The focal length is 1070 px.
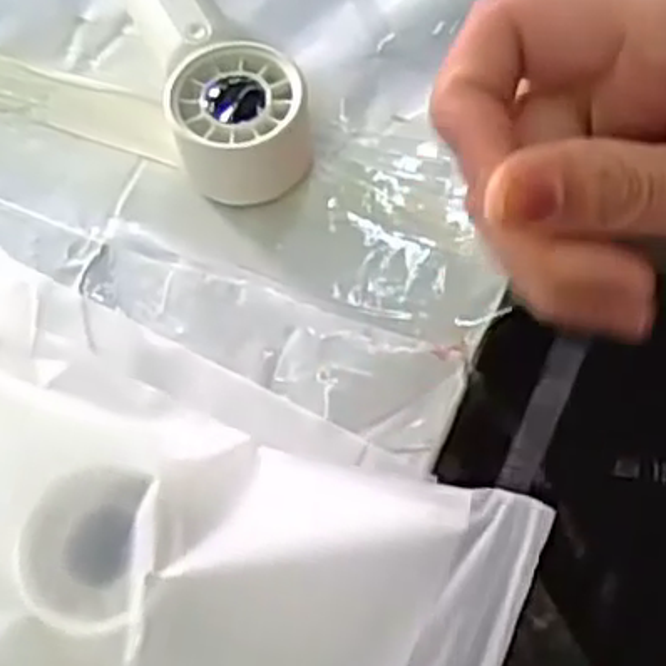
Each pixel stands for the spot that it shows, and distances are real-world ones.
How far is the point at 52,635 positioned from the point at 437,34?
245 millimetres

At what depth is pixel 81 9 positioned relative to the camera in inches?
16.14

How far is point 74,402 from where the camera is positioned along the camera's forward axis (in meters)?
0.314

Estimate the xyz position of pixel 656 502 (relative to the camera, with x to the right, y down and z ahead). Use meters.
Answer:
(0.143, 0.074, 0.476)

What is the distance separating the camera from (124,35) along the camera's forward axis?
40.3 cm

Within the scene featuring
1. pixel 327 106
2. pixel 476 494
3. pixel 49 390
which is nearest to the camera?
pixel 476 494

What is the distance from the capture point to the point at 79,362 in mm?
321

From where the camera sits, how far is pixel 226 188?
369 mm

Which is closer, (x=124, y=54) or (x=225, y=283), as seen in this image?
(x=225, y=283)

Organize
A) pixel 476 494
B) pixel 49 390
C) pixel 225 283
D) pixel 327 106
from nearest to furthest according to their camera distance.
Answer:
pixel 476 494
pixel 49 390
pixel 225 283
pixel 327 106

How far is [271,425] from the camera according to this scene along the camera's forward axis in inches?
13.08

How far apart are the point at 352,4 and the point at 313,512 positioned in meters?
0.213

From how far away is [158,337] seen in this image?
346 millimetres

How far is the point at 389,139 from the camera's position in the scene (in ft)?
1.254

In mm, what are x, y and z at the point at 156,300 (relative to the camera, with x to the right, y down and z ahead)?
(-58, -11, 354)

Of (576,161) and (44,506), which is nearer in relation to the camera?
(576,161)

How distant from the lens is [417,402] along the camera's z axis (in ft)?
1.097

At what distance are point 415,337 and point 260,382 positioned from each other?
5.2cm

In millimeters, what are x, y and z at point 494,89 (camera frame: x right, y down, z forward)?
(37, -55, 239)

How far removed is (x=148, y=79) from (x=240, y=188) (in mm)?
63

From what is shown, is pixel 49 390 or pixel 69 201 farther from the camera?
pixel 69 201

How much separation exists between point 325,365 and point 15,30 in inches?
7.33

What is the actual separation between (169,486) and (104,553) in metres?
0.024
